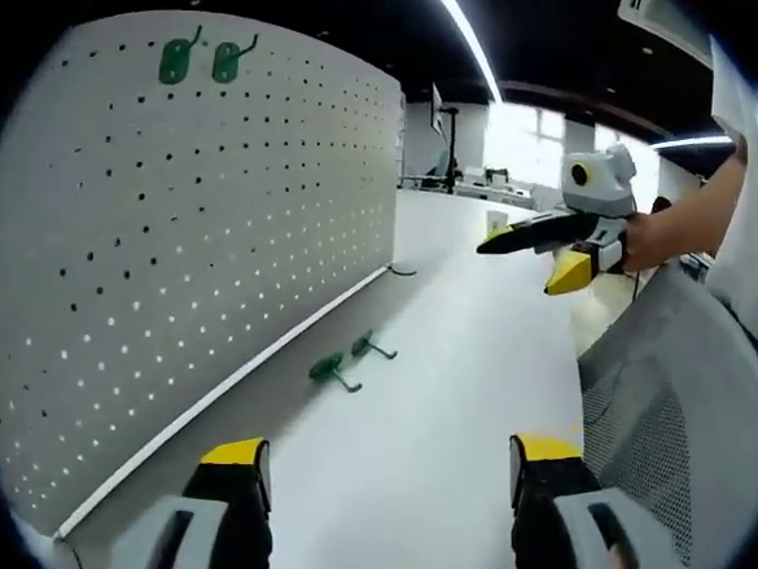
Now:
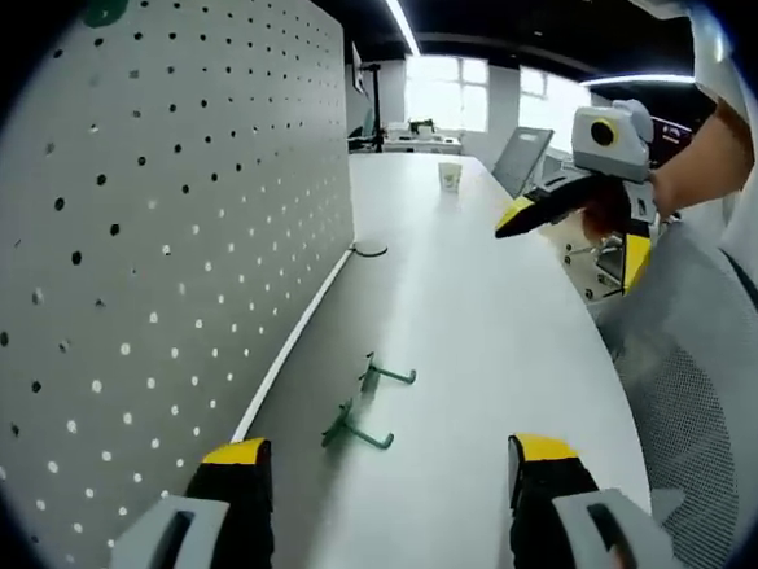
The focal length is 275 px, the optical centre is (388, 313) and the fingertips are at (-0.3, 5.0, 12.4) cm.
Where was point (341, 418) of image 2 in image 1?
[330, 365]
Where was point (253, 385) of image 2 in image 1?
[263, 342]
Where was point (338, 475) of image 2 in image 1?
[314, 398]
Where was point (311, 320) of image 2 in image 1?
[329, 313]
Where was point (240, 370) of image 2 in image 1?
[257, 325]
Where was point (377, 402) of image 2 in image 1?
[362, 364]
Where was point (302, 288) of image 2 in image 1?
[325, 287]
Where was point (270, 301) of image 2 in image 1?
[294, 288]
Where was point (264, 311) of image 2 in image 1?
[288, 294]
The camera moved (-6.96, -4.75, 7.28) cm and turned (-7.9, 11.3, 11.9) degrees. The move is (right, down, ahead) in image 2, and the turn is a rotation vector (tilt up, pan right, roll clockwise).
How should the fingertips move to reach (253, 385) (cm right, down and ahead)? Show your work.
Same point in image 1: (263, 342)
Lens distortion: too large to triangulate
Depth by eye ≈ 20.5 cm
Right of the camera ≈ -11.3 cm
Down from the camera ≈ 6.1 cm
Offset = (right, down, depth) − fingertips = (-11.3, 6.1, 20.5) − (-0.3, 5.0, 12.4) = (-11.0, 1.1, 8.1) cm
Between the fingers? no
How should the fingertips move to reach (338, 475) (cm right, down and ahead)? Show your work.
Same point in image 1: (314, 398)
Lens distortion: too large to triangulate
Depth by eye ≈ 16.8 cm
Right of the camera ≈ -3.5 cm
Down from the camera ≈ 11.5 cm
Offset = (right, down, depth) − fingertips = (-3.5, 11.5, 16.8) − (-0.3, 5.0, 12.4) = (-3.2, 6.5, 4.4) cm
Between the fingers? no
